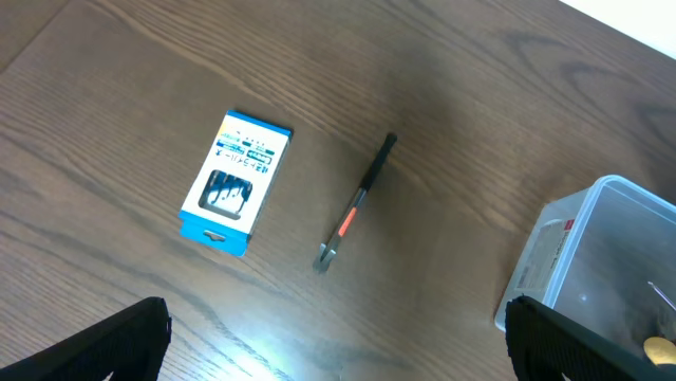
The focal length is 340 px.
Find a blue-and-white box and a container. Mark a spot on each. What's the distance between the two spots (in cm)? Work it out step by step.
Blue-and-white box: pixel (224, 202), depth ≈ 37.7 cm
Container: pixel (599, 250), depth ≈ 41.0 cm
Offset in the image plane ≈ 44.4 cm
Depth offset = 41.0 − 37.7 = 3.3 cm
Straight-line distance = √(offset in the image plane² + depth offset²) = √(44.4² + 3.3²) = 44.5 cm
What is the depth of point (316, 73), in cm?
43.7
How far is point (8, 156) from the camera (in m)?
0.386
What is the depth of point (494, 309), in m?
0.387
